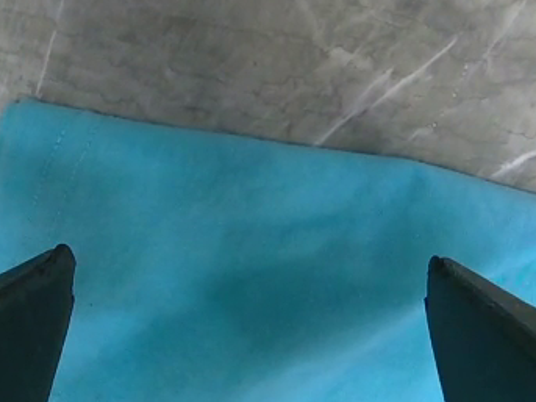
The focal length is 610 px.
Prompt: Determine how far the end effector tips are from the turquoise t-shirt at (291,333). No need to be exact.
Response: 2 inches

